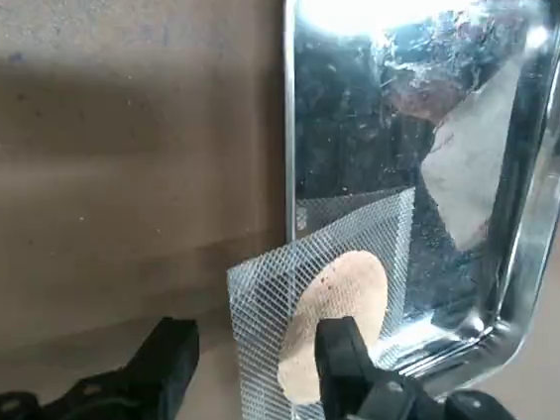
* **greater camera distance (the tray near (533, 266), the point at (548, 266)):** the point at (548, 266)
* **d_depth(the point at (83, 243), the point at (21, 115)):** 2.1cm
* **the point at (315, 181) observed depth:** 17.9cm
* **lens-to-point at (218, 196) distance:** 16.0cm
